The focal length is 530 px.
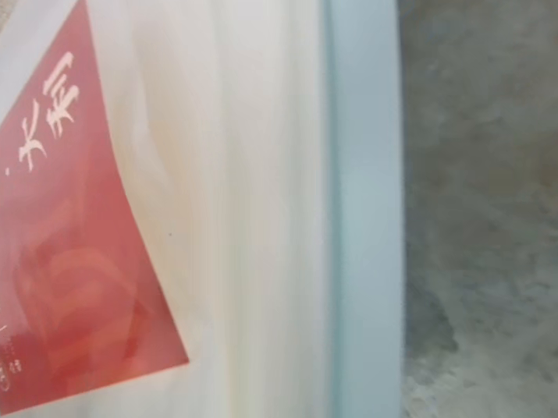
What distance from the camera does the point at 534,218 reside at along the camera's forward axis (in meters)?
0.116

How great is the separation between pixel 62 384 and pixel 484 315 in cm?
15.8

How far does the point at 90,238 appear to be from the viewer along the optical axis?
17.2cm

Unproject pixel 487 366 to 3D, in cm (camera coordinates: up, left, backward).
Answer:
(-3.1, -4.2, -12.2)

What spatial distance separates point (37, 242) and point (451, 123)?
15.2 cm

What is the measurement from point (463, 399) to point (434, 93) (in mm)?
63

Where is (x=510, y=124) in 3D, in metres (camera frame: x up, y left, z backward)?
(0.016, -0.045, -0.116)

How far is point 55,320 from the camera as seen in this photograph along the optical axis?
0.194m

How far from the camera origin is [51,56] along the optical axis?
0.627 ft

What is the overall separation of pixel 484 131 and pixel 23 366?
0.199 meters

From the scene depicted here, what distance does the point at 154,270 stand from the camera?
0.508 ft

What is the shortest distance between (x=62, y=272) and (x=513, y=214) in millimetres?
146

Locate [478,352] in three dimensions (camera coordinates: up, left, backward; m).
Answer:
(-0.028, -0.041, -0.123)

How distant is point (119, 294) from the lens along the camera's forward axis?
0.167m

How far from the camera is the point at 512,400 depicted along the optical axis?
0.395 feet

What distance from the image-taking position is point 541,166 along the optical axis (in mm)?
115

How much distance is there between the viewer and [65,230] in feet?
0.593
